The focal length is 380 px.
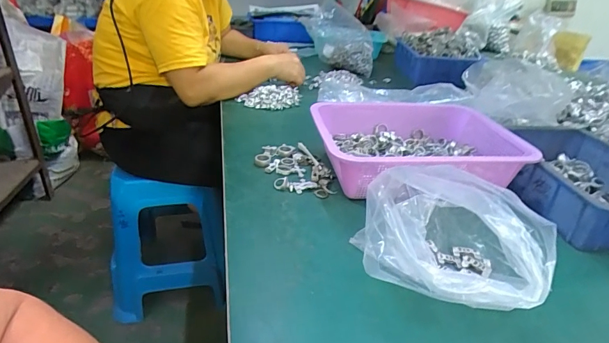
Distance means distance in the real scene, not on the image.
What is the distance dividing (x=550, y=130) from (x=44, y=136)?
174.9cm

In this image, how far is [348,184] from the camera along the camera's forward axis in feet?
1.706

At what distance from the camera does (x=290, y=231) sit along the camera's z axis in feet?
1.512

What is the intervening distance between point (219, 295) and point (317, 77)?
2.387ft

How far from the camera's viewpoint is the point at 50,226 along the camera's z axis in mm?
1565

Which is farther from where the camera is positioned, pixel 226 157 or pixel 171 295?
pixel 171 295

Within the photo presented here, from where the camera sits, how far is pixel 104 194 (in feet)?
5.512

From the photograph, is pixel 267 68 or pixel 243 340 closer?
pixel 243 340

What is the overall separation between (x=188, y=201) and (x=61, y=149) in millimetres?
970

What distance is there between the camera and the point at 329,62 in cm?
122.2

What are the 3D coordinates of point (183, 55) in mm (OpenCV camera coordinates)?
(-252, -240, 784)

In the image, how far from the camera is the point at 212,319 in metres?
1.184

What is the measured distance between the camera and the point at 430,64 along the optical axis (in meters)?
1.099

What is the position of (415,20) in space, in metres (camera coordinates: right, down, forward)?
(0.450, -0.614, 1.528)

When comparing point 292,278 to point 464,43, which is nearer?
point 292,278

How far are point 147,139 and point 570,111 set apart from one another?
96.9 centimetres

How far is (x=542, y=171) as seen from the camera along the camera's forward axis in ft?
1.718

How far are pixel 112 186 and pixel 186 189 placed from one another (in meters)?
0.197

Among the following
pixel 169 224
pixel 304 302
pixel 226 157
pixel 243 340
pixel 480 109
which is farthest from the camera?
pixel 169 224

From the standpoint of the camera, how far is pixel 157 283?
114.1 cm

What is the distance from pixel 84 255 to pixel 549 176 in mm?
1538

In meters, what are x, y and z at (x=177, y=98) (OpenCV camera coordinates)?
(-0.293, -0.169, 0.870)

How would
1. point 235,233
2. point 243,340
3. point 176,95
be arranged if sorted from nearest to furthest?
1. point 243,340
2. point 235,233
3. point 176,95
